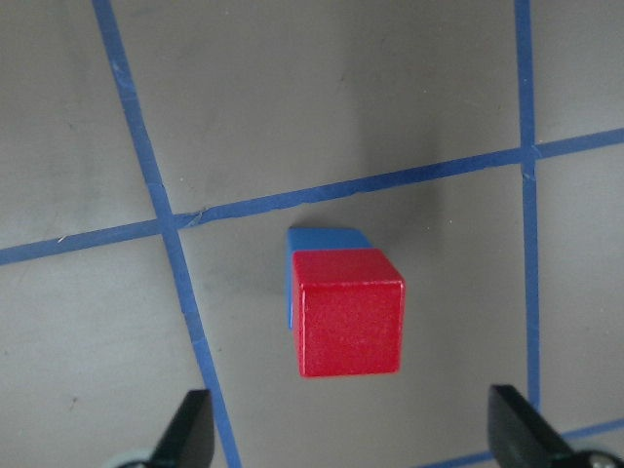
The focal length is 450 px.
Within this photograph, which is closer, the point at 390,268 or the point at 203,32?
the point at 390,268

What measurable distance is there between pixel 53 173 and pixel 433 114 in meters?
0.23

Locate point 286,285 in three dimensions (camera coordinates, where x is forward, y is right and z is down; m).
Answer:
(0.298, -0.018, 0.034)

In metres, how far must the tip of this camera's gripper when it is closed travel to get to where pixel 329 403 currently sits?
0.19

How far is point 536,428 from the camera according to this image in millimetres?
116

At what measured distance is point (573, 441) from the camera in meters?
0.37

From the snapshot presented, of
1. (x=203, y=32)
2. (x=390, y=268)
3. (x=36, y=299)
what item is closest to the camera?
(x=390, y=268)

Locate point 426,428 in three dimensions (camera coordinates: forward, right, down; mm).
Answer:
(350, 87, 150)

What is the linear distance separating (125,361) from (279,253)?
0.421ft

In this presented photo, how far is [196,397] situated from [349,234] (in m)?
0.16

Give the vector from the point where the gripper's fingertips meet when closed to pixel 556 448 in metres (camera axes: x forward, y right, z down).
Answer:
(-0.051, 0.047, -0.005)

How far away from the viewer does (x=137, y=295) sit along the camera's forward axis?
294 mm

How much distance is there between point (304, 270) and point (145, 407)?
183 mm

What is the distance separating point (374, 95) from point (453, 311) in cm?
16.0

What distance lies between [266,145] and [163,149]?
0.06 meters

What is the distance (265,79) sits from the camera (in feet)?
0.87

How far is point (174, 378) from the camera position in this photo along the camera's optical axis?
0.31 m

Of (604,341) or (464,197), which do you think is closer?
(464,197)

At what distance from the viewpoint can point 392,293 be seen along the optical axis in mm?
205

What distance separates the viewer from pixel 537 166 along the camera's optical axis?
0.30 meters

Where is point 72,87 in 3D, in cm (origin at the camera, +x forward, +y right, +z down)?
(25.4, -13.6, -8.3)

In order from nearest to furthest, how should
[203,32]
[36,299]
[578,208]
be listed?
[203,32] → [36,299] → [578,208]

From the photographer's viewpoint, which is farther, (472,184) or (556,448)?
(472,184)

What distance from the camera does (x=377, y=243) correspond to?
30.1cm

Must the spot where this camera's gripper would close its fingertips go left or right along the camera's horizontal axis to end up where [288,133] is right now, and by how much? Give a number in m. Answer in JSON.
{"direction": "left", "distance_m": 0.027}

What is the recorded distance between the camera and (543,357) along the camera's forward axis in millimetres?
342

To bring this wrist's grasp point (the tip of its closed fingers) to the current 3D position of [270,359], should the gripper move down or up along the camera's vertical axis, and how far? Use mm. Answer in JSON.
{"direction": "down", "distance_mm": 30}
